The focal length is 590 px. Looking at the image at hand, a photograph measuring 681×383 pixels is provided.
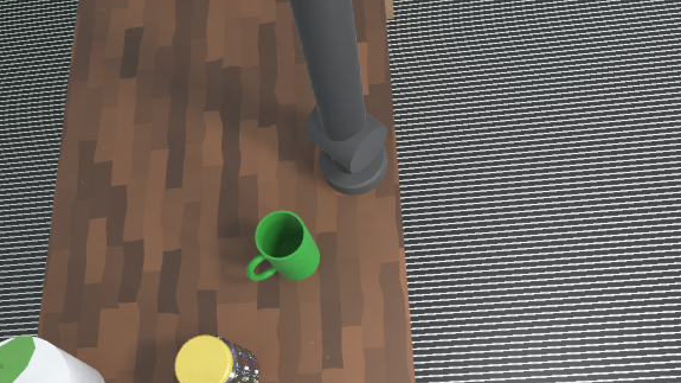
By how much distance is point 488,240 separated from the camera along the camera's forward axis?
1.620m

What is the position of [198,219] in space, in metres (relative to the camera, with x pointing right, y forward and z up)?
(-0.224, 0.938, -0.045)

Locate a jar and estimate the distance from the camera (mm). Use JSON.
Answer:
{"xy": [217, 368], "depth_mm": 709}

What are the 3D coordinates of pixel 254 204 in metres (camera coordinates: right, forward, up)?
(-0.136, 0.936, -0.021)

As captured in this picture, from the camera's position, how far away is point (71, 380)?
0.735 m

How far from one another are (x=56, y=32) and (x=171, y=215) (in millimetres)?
1464

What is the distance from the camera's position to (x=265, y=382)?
2.720 feet

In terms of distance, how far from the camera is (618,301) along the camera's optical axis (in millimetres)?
1513

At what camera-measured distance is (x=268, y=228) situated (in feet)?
2.710

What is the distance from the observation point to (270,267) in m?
0.862

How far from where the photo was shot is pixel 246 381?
77.7 cm

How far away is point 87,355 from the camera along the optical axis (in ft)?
2.882

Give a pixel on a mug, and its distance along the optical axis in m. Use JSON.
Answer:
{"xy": [283, 242], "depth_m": 0.900}
